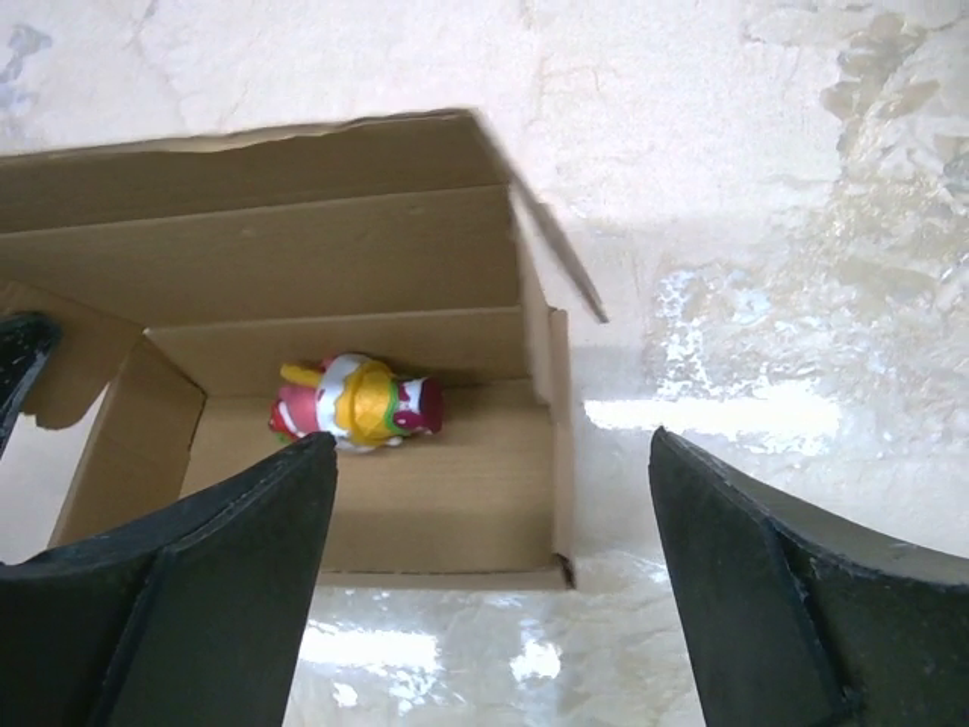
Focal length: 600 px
Is the gripper's right side, from the camera's view, the side facing the toy?
no
Pushed sideways the short way to the frame's border, which border does the box at (197, 264) hit, left or right?
left
Would a small move of the gripper to the camera's left take it farther from the toy?
no
